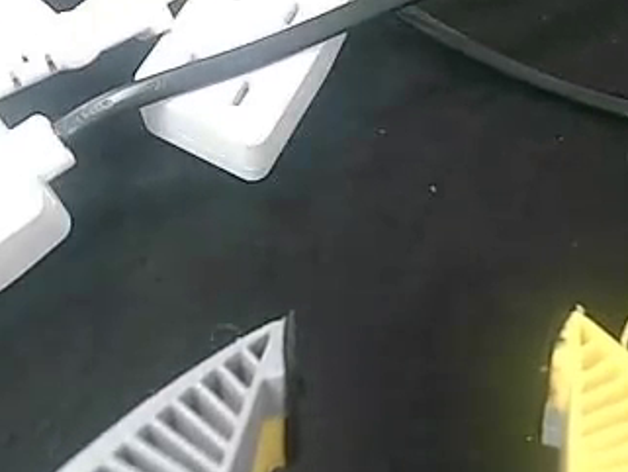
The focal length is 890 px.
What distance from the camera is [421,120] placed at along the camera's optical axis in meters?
0.20

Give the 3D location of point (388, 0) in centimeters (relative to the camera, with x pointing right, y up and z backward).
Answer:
(1.6, 5.1, -19.1)

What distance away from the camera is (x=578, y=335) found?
112 millimetres

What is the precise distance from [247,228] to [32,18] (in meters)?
0.06

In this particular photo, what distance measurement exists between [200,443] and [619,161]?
136 millimetres

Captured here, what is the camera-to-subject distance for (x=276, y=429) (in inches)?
4.54

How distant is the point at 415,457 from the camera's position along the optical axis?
177mm

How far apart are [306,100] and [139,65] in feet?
0.12

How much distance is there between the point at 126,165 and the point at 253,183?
28 millimetres

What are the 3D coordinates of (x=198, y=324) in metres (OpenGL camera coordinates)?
(-0.024, -0.018, -0.185)

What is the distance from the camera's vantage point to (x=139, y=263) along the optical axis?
0.19 m

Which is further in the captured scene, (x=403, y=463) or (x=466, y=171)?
(x=466, y=171)

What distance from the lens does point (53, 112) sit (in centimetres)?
19.1

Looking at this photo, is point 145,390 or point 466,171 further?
point 466,171

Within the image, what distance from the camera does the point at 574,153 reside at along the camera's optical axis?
0.20 meters

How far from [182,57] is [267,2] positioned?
0.87 inches

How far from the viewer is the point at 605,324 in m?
0.19

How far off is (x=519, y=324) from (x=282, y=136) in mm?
64

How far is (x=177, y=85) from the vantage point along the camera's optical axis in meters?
0.18

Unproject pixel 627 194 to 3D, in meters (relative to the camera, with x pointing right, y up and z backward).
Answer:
(0.072, 0.009, -0.199)

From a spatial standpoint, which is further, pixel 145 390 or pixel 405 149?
pixel 405 149
